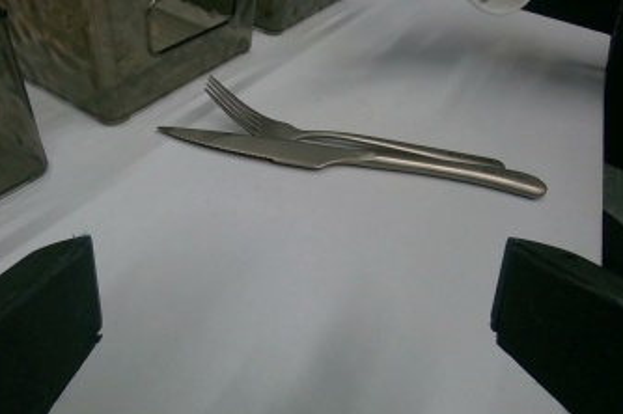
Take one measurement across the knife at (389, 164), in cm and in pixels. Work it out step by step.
True span ≈ 22.1 cm
Opposite edges: (169, 135), (544, 186)
Apparent span = √((544 − 169)² + (186 − 135)²) = 378 px
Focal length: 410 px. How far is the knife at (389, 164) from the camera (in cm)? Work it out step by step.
Depth = focal length × true span ÷ apparent span = 410 × 22.1 ÷ 378 = 24.0 cm
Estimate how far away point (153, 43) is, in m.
0.232
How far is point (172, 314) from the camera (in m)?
0.163
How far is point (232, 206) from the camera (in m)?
0.207
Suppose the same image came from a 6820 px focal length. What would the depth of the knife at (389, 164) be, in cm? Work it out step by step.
Depth = focal length × true span ÷ apparent span = 6820 × 22.1 ÷ 378 = 398.7 cm
